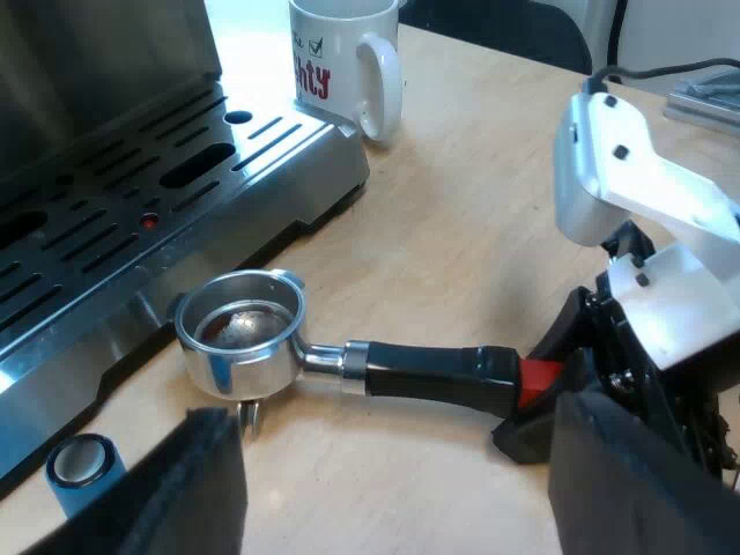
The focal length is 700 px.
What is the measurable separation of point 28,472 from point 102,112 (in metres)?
0.228

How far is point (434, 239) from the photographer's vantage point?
466 millimetres

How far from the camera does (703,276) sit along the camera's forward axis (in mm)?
258

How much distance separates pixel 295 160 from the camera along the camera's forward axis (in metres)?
0.432

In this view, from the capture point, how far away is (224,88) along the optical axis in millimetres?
494

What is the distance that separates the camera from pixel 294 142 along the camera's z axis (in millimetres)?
442

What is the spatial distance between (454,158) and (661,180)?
295mm

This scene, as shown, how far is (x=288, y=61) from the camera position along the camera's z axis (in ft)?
2.149

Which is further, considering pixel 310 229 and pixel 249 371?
pixel 310 229

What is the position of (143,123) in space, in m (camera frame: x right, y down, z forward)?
(-0.152, -0.111, 0.457)

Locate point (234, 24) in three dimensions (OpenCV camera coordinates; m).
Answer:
(-0.147, -0.273, 0.713)

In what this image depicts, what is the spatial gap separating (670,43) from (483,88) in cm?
88.2

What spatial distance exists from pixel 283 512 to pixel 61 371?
12.0cm

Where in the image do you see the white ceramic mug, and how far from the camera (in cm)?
(345, 72), 51.8 cm

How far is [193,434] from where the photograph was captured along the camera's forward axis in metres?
0.102

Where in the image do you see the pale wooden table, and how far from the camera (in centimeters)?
(486,254), 45.5 centimeters

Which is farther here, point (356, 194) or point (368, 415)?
point (356, 194)

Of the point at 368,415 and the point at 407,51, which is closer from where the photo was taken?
the point at 368,415

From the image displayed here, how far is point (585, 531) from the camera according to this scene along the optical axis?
0.345 ft
